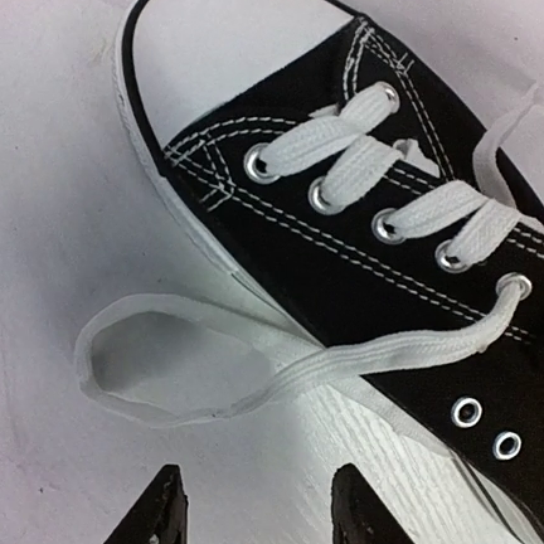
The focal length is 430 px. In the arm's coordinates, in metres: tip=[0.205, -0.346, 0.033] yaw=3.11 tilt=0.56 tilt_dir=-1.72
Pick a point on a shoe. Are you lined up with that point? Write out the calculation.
Shoe: pixel (312, 156)
Spot straight below the gripper: (257, 437)
Offset right in the image ≈ 0.011 m
Offset up in the image ≈ 0.076 m
Image right, in the arm's axes = (cos(yaw), sin(yaw)) = (cos(3.11), sin(3.11)) = (-1.000, 0.032)
Image up, in the arm's axes = (-sin(yaw), cos(yaw)) = (-0.032, -1.000)
Move = offset right × image right + offset up × image up = 0.011 × (-1.000, 0.032) + 0.076 × (-0.032, -1.000) = (-0.013, -0.076) m
Goal = tip + move = (0.205, -0.346) + (-0.013, -0.076) = (0.192, -0.422) m
Distance to move = √((-0.013)² + (-0.076)²) = 0.077 m
Lined up (within 0.02 m)? 0.077 ≥ 0.02, so no
